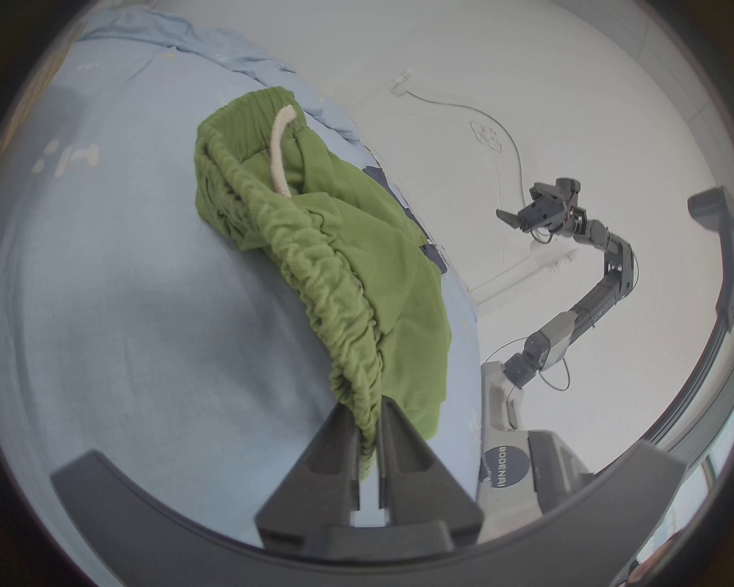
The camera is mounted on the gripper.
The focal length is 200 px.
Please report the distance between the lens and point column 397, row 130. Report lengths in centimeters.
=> Around 92.7 centimeters.
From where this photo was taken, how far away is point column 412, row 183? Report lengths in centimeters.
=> 95.3 centimeters, roughly.
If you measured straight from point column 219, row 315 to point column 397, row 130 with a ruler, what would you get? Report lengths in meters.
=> Straight line: 1.295 meters.
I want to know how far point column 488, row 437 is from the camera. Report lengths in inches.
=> Roughly 9.8 inches.
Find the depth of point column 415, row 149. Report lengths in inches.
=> It's 35.6 inches away.
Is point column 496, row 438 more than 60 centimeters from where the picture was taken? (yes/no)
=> no
